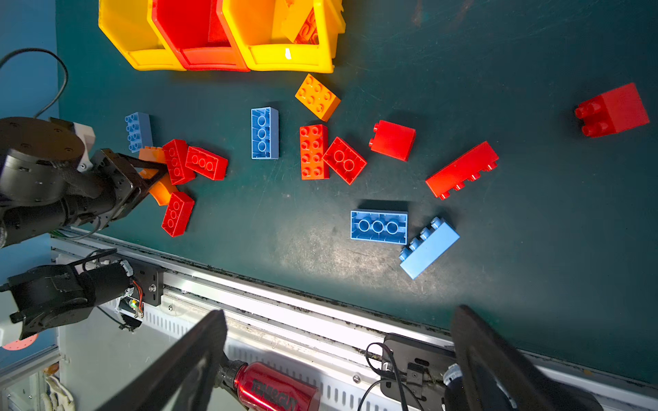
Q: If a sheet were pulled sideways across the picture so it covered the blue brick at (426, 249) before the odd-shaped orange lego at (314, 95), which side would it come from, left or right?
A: right
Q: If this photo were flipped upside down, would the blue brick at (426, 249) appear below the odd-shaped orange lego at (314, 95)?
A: no
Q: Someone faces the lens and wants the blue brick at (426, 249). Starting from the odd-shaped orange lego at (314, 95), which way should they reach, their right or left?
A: left
